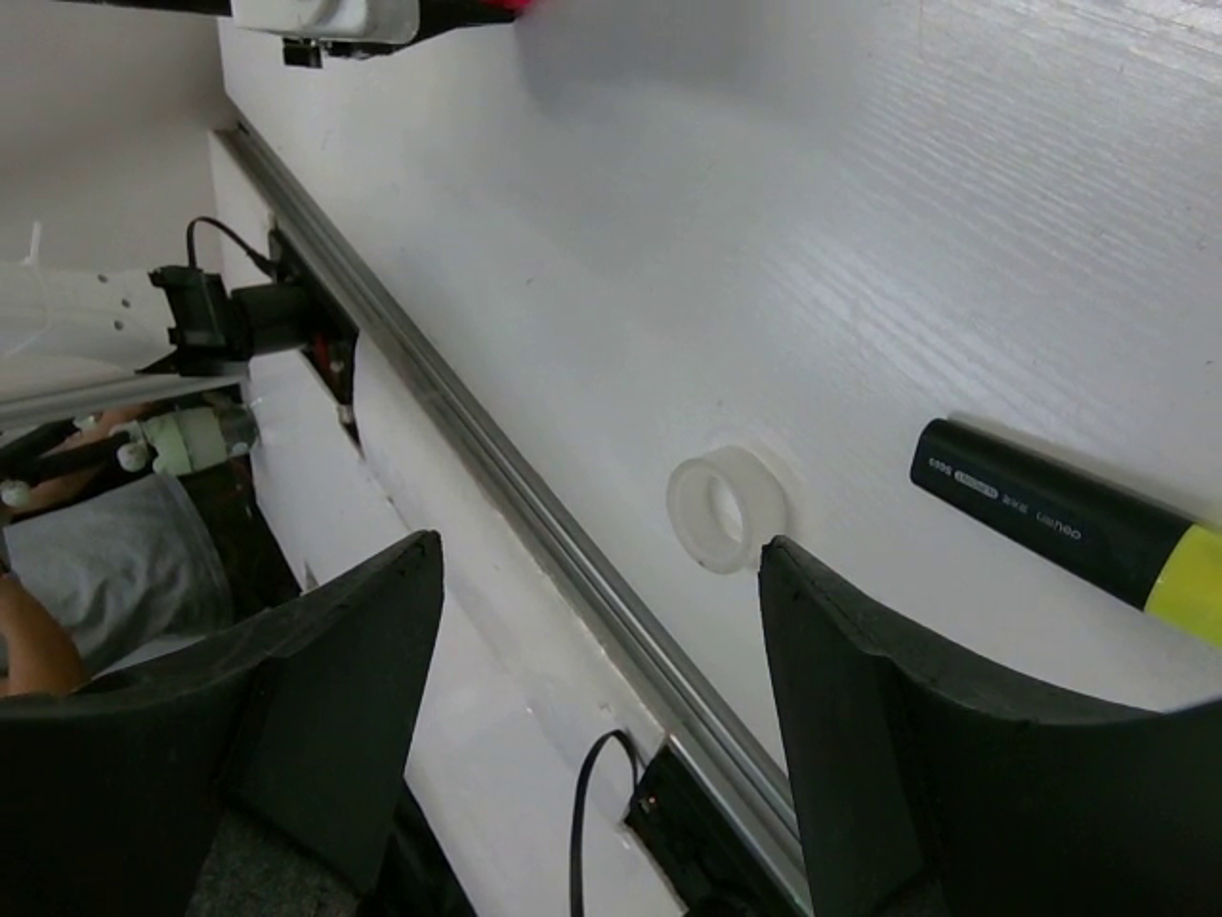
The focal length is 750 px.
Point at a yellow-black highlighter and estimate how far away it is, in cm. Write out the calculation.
Pixel: (1070, 526)
Edge pixels: (1060, 563), (1099, 478)
Apparent span = √((1099 - 1060)² + (563 - 478)²) = 94 px
True span ≈ 2.5 cm
Distance = focal length × true span / apparent span = 750 × 2.5 / 94 = 19.9 cm
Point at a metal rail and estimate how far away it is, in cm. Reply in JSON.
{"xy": [518, 488], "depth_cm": 48.0}
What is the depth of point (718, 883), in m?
0.389
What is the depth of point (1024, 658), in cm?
23.6
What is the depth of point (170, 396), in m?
0.926
